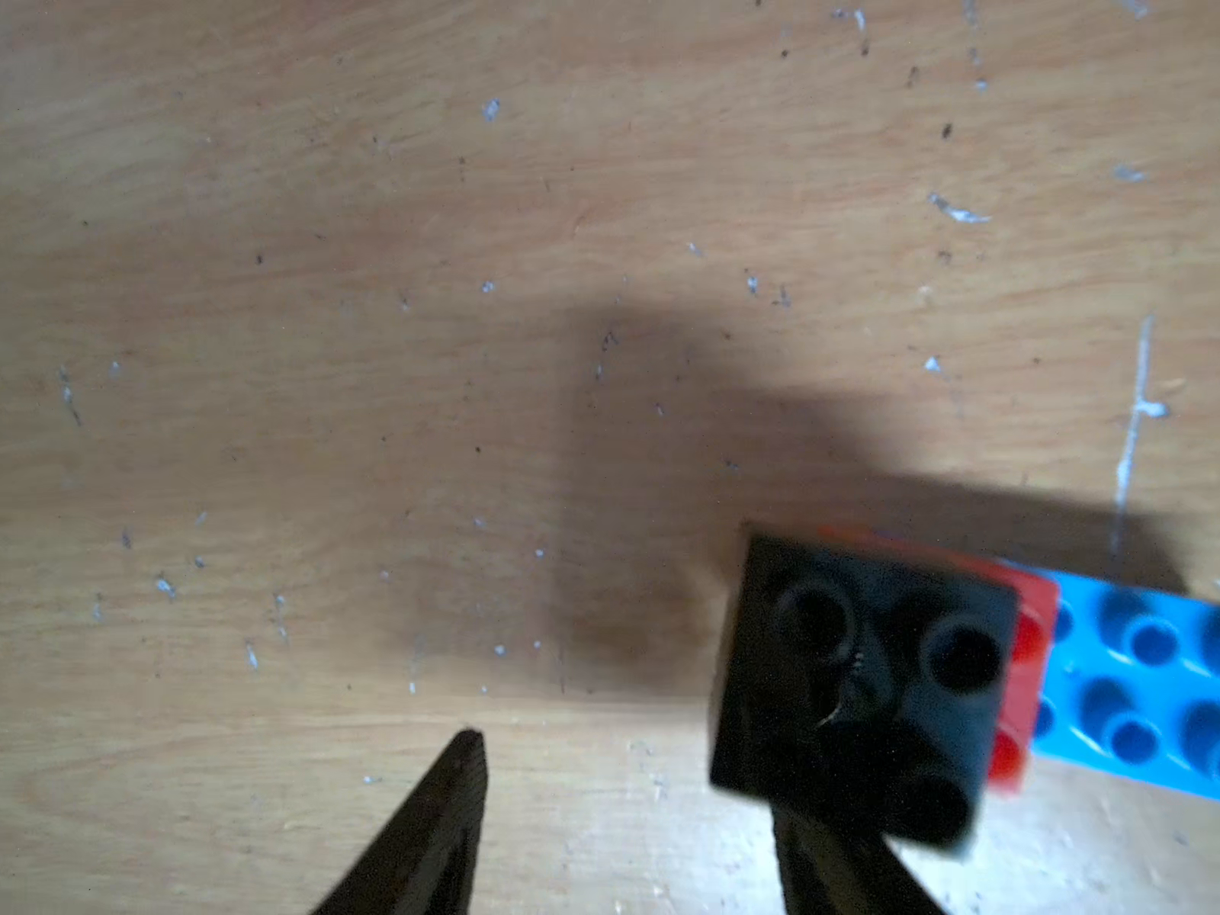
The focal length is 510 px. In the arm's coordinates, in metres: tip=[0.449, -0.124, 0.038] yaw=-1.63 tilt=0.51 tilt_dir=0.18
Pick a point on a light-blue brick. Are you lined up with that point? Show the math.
Light-blue brick: pixel (1172, 681)
Spot straight below the gripper: (630, 688)
Gap right in the picture ≈ 0.098 m
Gap up in the picture ≈ 0.014 m
Picture right, in the arm's axes = (cos(yaw), sin(yaw)) = (cos(-1.63), sin(-1.63)) = (-0.059, -0.998)
Picture up, in the arm's axes = (-sin(yaw), cos(yaw)) = (0.998, -0.059)
Move = gap right · picture right + gap up · picture up = 0.098 · (-0.059, -0.998) + 0.014 · (0.998, -0.059) = (0.008, -0.099) m
New position = tip + move = (0.449, -0.124) + (0.008, -0.099) = (0.457, -0.223) m
Distance to move = √(0.008² + (-0.099)²) = 0.099 m
Lined up (within 0.02 m)? 0.099 ≥ 0.02, so no
